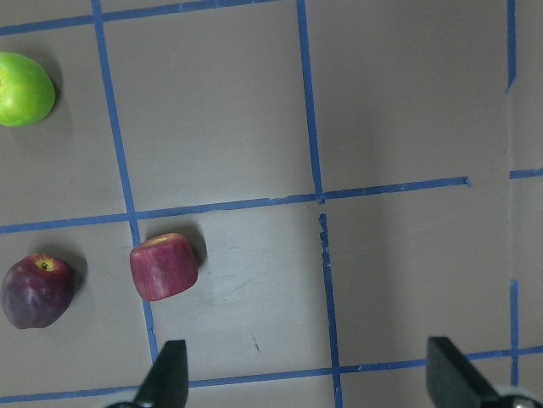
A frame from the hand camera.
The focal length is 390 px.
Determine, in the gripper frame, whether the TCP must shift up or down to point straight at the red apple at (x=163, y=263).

Down

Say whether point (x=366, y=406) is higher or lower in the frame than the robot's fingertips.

Lower

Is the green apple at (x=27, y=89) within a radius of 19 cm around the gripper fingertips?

No

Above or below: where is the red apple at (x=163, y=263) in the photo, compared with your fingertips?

Above

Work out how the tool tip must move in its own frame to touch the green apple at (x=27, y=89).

Left 28.1 cm, up 15.2 cm, forward 28.1 cm

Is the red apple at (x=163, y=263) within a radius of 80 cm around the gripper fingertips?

Yes

